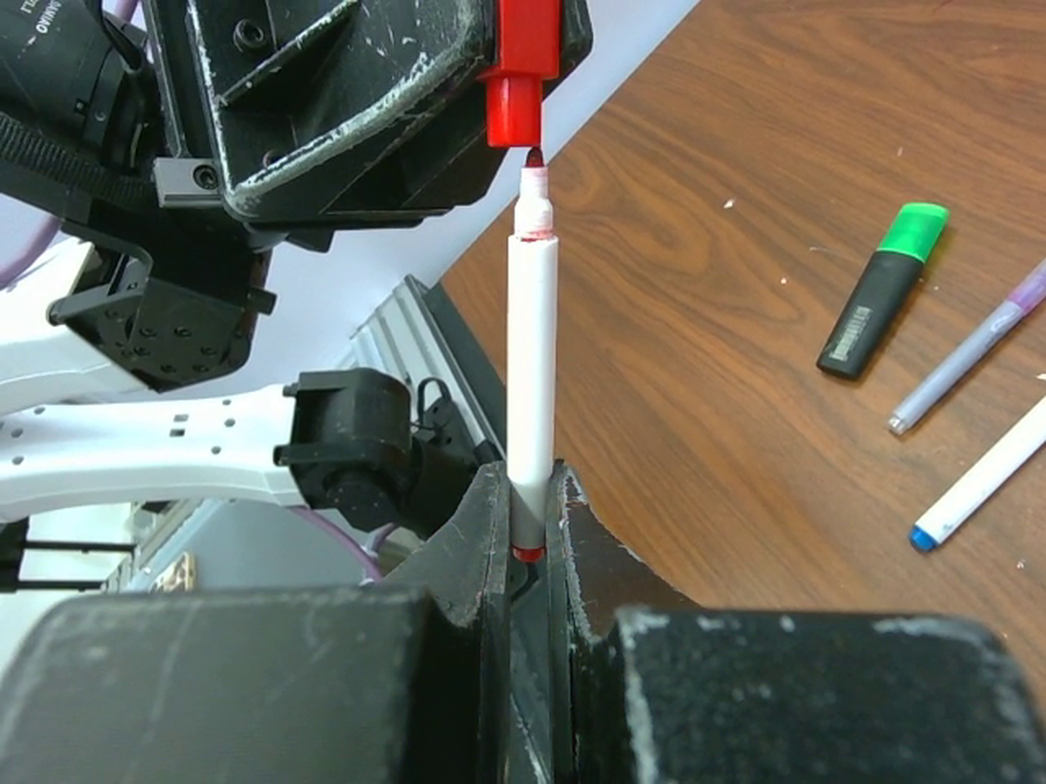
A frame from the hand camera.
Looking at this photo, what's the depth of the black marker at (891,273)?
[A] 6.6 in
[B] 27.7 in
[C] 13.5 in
[C]
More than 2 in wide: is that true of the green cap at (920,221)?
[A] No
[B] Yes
[A]
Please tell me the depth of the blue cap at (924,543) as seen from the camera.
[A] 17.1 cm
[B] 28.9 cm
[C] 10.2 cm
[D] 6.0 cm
[B]
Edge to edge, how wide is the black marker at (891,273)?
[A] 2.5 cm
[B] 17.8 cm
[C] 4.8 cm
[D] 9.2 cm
[A]
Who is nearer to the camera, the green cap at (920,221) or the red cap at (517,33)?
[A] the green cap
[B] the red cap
[B]
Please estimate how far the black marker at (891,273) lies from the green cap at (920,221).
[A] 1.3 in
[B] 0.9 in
[A]
